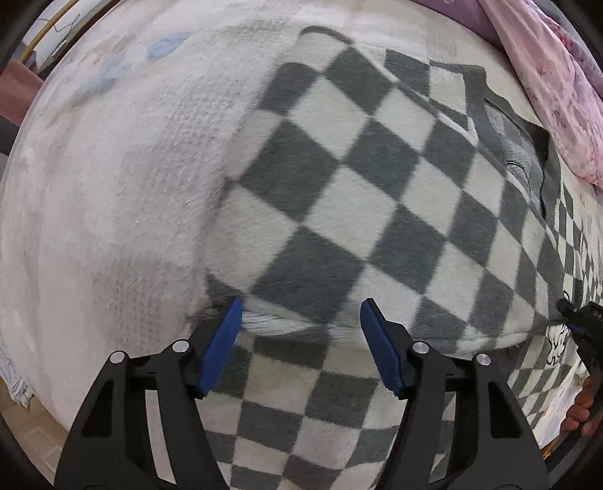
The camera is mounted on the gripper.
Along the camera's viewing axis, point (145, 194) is 0.136 m out.
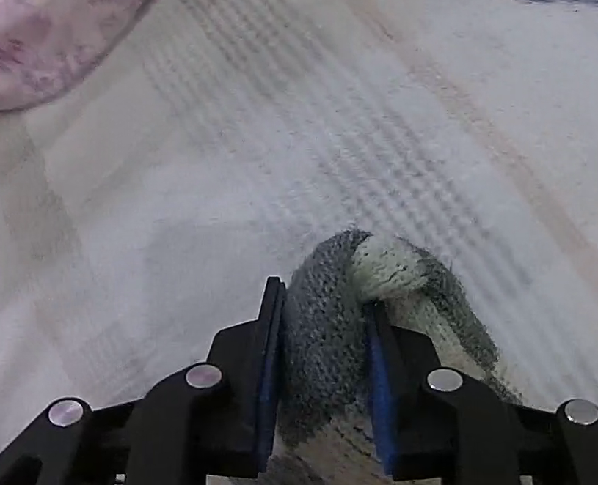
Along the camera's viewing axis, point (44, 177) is 0.311 m out.
